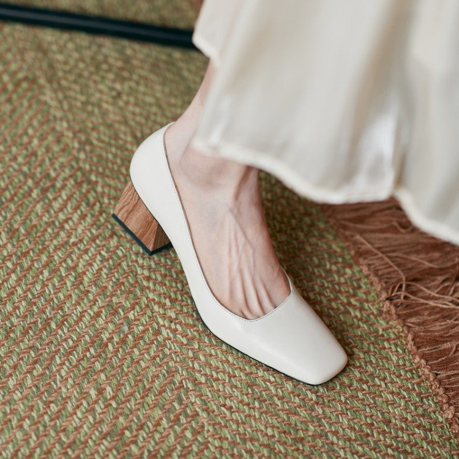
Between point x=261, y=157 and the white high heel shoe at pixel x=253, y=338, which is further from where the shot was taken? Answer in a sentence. I'd go with the white high heel shoe at pixel x=253, y=338.
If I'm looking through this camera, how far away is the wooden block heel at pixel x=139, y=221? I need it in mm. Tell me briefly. Close to 699 mm.
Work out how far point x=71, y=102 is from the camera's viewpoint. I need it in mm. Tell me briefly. Somewhere near 815 mm.
